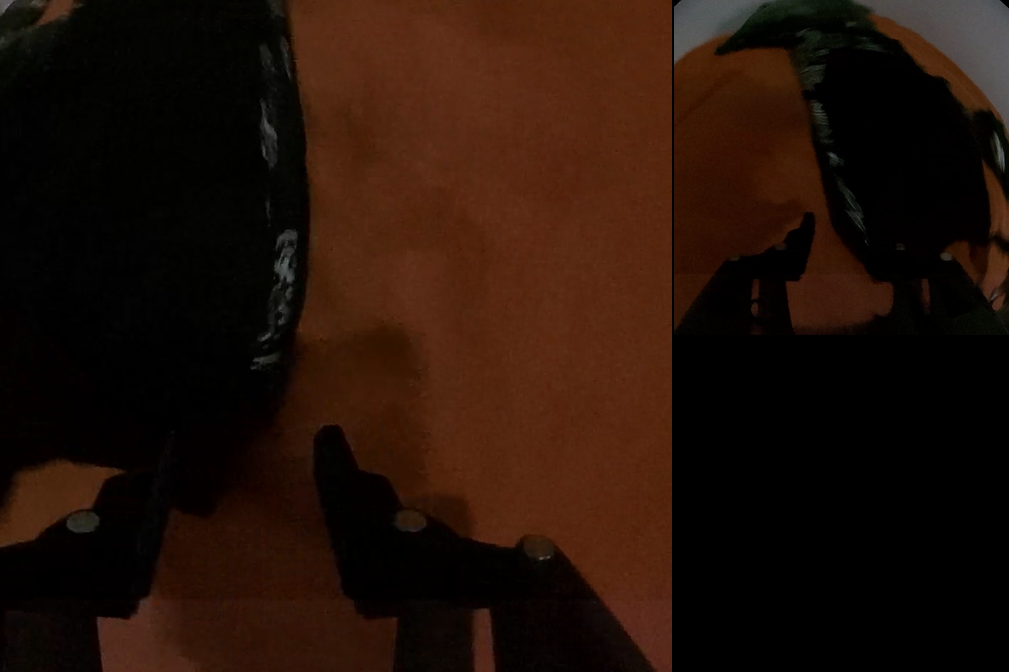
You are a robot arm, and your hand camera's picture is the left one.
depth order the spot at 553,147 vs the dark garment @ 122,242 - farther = the dark garment @ 122,242
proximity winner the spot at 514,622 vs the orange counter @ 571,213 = the spot at 514,622
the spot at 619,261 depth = 11.9 cm
